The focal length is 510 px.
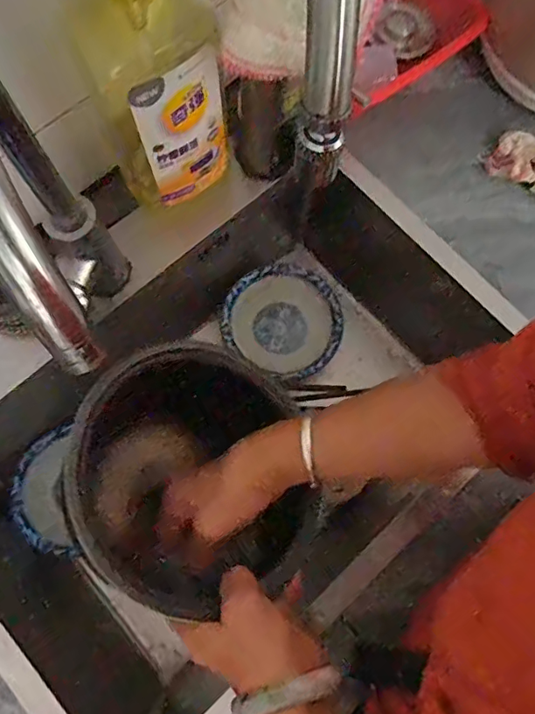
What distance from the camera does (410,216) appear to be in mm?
541

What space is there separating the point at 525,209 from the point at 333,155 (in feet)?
0.695

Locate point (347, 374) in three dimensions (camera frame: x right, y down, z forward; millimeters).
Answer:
(109, 23, 686)

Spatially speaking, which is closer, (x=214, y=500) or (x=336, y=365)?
(x=214, y=500)

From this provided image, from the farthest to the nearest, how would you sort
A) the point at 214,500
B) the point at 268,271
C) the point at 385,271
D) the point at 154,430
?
1. the point at 268,271
2. the point at 385,271
3. the point at 154,430
4. the point at 214,500

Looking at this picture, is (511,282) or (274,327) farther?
(274,327)

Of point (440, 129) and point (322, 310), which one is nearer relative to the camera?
point (440, 129)

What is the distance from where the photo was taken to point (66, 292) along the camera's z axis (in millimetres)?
205

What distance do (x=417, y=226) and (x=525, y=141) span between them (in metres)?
0.153

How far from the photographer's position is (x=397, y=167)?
545 mm

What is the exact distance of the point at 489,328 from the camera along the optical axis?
1.752 feet

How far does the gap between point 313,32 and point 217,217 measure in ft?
1.227

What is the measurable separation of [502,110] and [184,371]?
44.9cm

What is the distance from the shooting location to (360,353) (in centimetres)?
68.2

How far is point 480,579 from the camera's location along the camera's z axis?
0.297 metres

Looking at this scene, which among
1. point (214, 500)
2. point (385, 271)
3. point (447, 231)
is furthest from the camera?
point (385, 271)

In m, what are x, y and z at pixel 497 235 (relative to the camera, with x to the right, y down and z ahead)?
(0.242, -0.127, 0.531)

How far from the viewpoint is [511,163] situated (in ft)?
1.798

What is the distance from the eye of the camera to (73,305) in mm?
209

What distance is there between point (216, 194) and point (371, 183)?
0.168 meters

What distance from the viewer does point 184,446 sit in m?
0.499

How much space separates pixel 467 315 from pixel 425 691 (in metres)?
0.372

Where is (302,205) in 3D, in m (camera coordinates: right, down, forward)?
(0.043, -0.189, 0.629)
